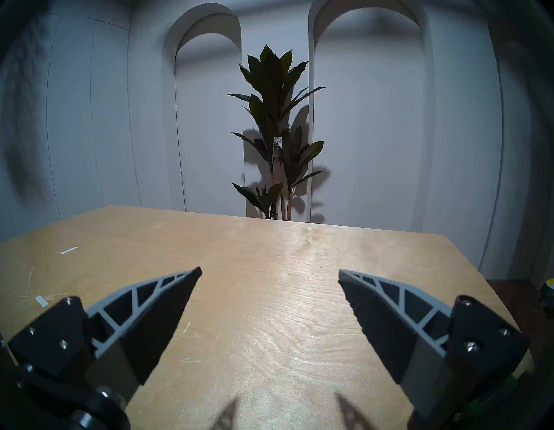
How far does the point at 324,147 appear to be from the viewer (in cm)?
158.6

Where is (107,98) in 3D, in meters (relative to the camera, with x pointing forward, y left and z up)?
(1.583, 1.452, 1.020)

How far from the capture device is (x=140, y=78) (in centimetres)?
170.1

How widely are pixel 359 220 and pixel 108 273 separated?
1.630 meters

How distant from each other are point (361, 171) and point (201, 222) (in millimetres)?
1324

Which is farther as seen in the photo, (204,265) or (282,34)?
(282,34)

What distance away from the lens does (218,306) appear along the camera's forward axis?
0.895ft

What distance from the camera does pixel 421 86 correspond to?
48.93 inches

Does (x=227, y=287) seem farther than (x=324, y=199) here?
No

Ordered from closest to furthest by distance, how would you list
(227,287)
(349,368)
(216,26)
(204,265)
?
(349,368) → (227,287) → (204,265) → (216,26)

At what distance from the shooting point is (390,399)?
0.476ft

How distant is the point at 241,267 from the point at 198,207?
1887 millimetres

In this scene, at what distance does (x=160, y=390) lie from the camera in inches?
6.22

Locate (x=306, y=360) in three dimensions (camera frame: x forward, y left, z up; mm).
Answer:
(195, -35, -145)

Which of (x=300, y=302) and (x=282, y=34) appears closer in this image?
(x=300, y=302)

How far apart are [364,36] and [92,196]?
2472 mm

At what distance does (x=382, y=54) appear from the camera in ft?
4.166

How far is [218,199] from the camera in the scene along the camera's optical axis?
6.598ft

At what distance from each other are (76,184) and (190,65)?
141.9 cm

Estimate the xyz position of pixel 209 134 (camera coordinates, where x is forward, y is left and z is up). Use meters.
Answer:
(1.859, 0.561, 0.714)

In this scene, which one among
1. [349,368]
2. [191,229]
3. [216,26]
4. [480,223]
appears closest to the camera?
[349,368]

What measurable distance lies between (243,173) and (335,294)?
1.673 meters

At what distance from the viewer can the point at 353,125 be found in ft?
4.844
